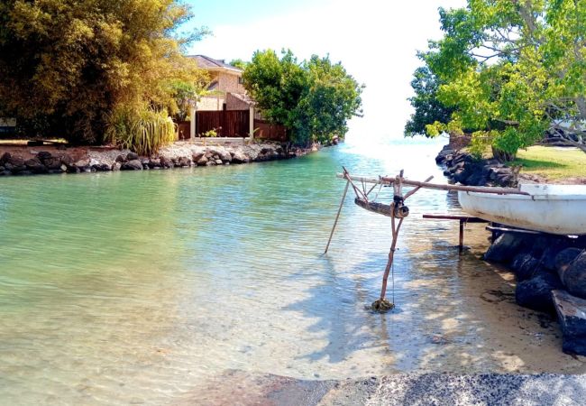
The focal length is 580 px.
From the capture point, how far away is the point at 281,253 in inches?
431

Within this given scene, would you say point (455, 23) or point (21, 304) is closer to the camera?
point (21, 304)

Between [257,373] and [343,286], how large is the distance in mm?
3400

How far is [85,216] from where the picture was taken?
1481 centimetres

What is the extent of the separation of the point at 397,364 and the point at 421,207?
39.6ft

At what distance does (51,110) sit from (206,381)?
25.0m

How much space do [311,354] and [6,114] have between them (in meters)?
28.0

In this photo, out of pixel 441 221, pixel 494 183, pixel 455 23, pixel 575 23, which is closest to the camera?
pixel 575 23

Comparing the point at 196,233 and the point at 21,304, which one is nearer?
the point at 21,304

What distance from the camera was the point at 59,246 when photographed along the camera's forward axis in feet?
36.7

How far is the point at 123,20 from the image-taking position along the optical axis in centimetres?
2767

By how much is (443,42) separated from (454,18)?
2.22 feet

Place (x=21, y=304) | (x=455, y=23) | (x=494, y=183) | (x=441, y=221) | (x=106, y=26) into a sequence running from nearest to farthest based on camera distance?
(x=21, y=304) → (x=455, y=23) → (x=441, y=221) → (x=494, y=183) → (x=106, y=26)

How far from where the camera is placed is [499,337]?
6598mm

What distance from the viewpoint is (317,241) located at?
39.8 ft

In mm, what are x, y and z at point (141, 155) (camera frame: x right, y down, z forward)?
(-7922, -2483, 30547)

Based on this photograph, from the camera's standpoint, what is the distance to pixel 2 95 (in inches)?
1058

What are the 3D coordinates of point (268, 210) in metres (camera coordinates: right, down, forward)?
(-0.70, 0.22, 16.48)

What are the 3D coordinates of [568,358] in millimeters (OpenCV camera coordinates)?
(2796, 1579, 5910)

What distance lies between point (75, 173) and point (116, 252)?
16.8m

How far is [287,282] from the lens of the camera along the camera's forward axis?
8914mm

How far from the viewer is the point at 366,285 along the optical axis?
29.1 ft
